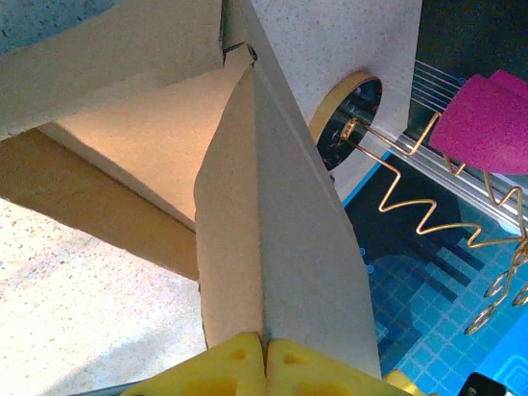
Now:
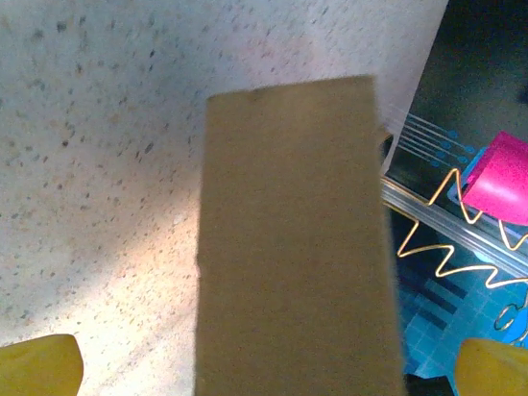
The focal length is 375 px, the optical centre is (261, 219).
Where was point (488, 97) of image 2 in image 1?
[494, 32]
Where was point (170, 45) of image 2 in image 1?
out of view
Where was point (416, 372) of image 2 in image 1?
[416, 342]
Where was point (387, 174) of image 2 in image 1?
[406, 132]
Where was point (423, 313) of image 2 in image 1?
[433, 283]
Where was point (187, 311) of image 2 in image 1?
hidden
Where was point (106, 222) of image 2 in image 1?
out of view
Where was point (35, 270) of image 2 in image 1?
out of view
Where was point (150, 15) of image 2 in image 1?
out of view
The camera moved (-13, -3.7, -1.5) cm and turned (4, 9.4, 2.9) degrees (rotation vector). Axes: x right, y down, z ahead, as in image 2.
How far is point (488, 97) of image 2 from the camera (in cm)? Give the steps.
Match in image 1: (494, 32)
Lens distortion: small
Corrected for the turn = (494, 32) rotated by (-4, -9.4, -2.9) degrees = (403, 68)
Shift in x = 403 - 488 = -85 px
Pixels from centre = 403 - 261 = 142 px
Depth = (focal length × move right - pixels from centre × move ahead) / shift = (375 × (-13) - 142 × (-1.5)) / (-85) = (-4875 - (-213)) / (-85) = -4662 / (-85) = 54.8 cm
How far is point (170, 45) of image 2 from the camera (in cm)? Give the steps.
Match in image 1: out of view, so can't triangulate
Depth ≈ 14.3 cm
